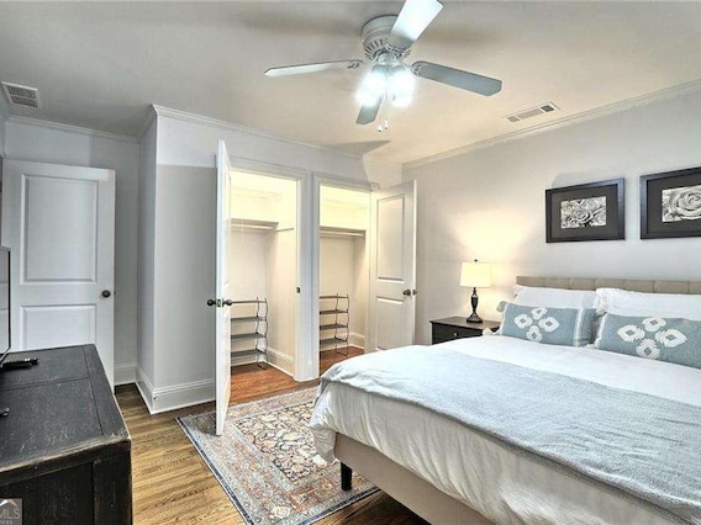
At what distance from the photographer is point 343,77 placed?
2471 millimetres

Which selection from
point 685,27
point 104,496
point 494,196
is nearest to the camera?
point 104,496

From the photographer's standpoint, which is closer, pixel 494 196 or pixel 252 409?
pixel 252 409

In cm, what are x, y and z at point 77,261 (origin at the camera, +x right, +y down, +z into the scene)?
(-244, -1, 327)

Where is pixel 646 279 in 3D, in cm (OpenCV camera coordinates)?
(213, 12, 279)

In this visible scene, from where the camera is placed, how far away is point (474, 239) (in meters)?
3.88

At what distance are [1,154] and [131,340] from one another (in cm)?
191

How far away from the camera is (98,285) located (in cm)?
334

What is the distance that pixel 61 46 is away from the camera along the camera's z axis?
82.4 inches

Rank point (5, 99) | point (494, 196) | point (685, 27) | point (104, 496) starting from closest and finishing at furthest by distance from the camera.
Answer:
point (104, 496) → point (685, 27) → point (5, 99) → point (494, 196)

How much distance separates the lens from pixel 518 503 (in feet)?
3.76

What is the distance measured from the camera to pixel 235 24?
6.29ft

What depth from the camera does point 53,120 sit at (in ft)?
10.4

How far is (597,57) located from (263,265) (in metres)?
3.67

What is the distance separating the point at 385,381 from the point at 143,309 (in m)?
2.70

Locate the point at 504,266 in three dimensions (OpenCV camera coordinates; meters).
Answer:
(1.46, 0.04, 3.63)

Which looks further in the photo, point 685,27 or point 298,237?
point 298,237

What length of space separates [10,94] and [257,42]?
2039 millimetres

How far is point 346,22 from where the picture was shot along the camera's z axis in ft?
6.28

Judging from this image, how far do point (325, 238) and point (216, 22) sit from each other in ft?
11.1

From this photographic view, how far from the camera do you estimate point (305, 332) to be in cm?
384

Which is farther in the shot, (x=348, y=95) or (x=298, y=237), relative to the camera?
(x=298, y=237)

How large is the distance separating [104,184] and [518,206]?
12.5 ft
